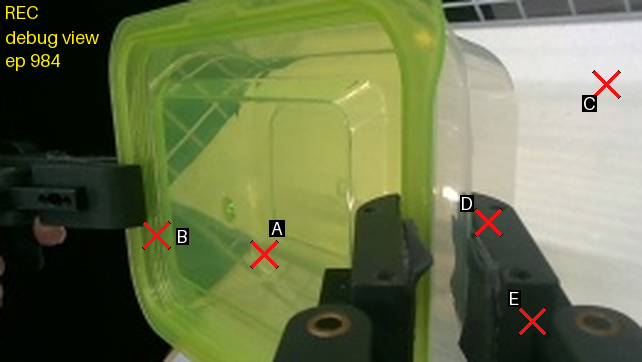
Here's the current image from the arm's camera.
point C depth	37cm
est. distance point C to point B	32cm
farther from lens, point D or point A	Point A
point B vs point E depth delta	18cm
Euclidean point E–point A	16cm
